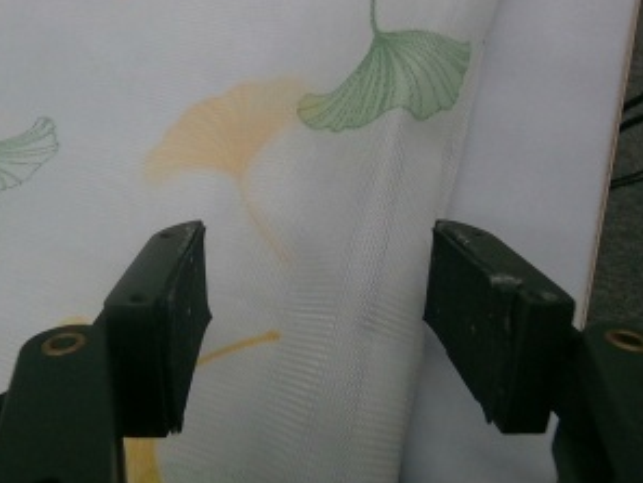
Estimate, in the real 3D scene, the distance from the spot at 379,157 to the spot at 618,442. 9.0 cm
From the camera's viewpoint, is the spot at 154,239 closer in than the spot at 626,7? Yes
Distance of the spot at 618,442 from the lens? 5.5 cm
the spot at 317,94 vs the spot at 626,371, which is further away The spot at 317,94
